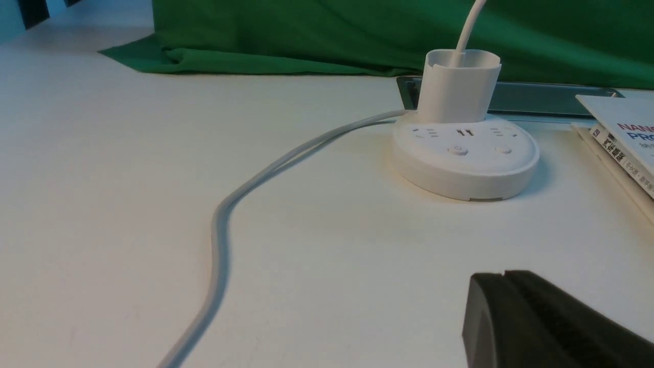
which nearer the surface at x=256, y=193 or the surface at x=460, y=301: surface at x=460, y=301
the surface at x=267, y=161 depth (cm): 42.7
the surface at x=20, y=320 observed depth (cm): 27.1
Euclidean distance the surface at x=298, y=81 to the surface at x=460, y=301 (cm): 37.5
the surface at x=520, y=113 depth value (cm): 53.3
